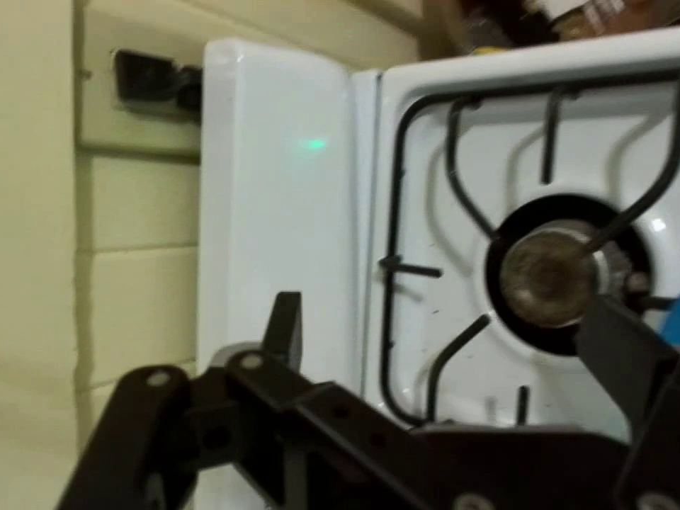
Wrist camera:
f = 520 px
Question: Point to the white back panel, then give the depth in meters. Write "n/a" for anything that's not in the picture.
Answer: (288,212), 0.35 m

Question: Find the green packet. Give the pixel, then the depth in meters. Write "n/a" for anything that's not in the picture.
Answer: n/a

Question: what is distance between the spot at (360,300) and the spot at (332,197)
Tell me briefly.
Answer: roughly 0.08 m

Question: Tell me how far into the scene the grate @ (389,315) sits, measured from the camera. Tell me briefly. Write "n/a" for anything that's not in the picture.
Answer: Around 0.39 m.

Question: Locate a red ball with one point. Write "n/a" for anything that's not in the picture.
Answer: n/a

